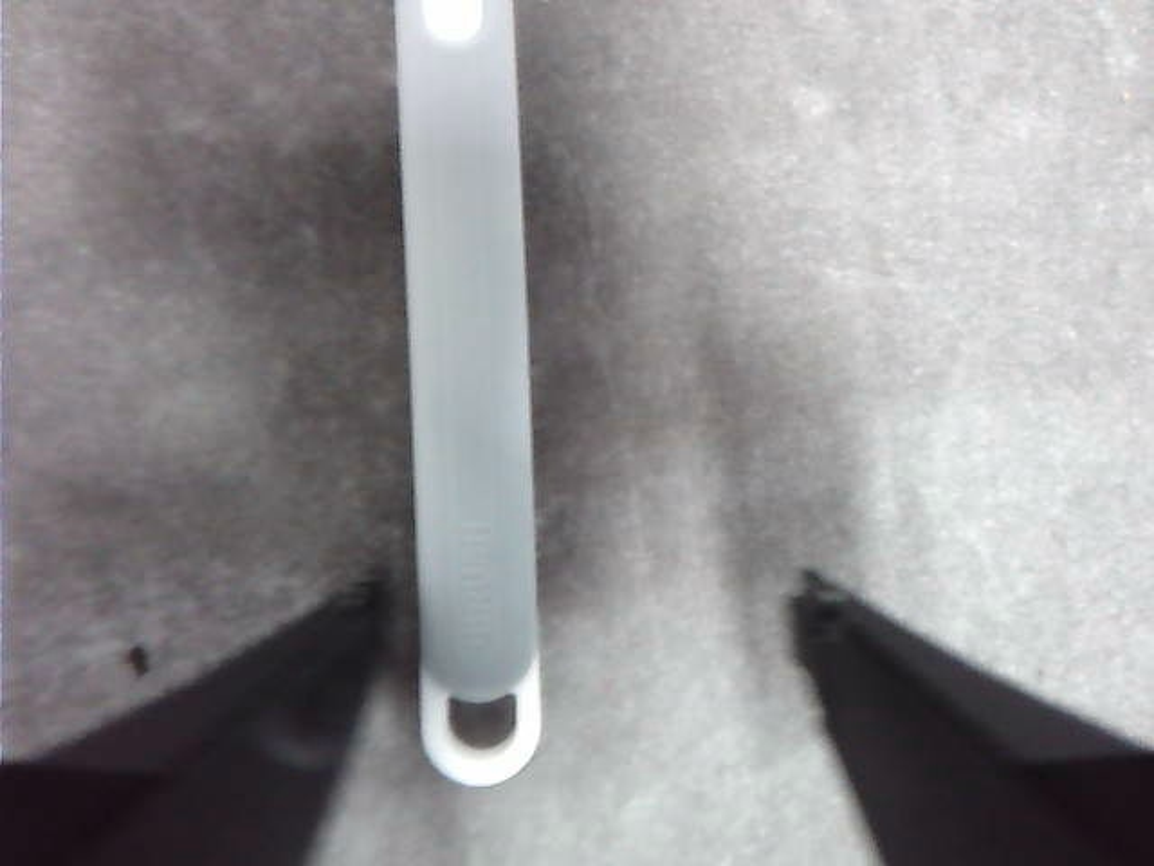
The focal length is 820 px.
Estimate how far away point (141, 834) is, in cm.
7.3
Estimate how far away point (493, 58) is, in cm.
13.1
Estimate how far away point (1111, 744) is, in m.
0.08
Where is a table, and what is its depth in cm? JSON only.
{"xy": [938, 271], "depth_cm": 17.1}
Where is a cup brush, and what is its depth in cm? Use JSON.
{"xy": [471, 361], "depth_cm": 12.7}
